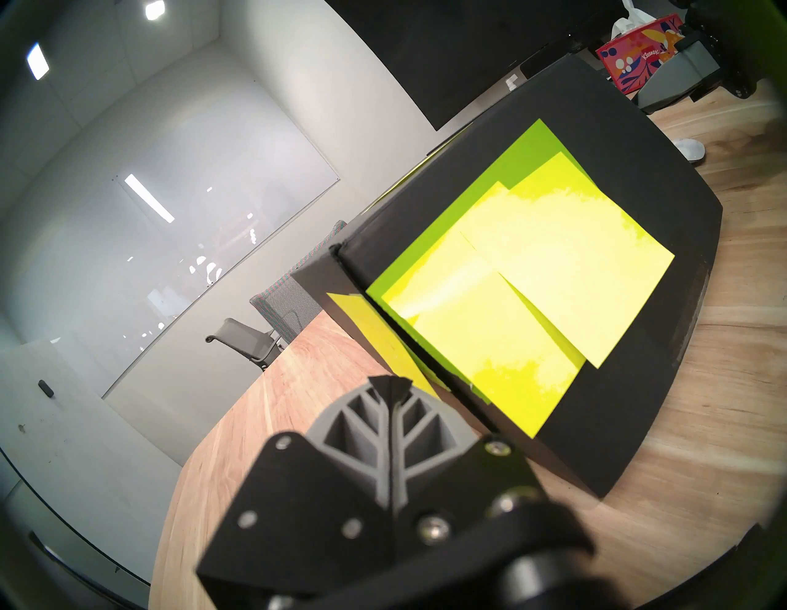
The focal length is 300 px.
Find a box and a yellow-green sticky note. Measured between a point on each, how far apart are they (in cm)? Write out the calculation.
Box: at (599, 422), depth: about 11.1 cm
Yellow-green sticky note: at (567, 246), depth: about 12.1 cm
Offset in the image plane: about 7.4 cm
Depth offset = 12.1 - 11.1 = 1.0 cm
Distance = sqrt(offset in the image plane^2 + depth offset^2) = sqrt(7.4^2 + 1.0^2) = 7.5 cm
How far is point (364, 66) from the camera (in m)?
1.614
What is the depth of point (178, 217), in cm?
221.0
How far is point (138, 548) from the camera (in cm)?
110.0
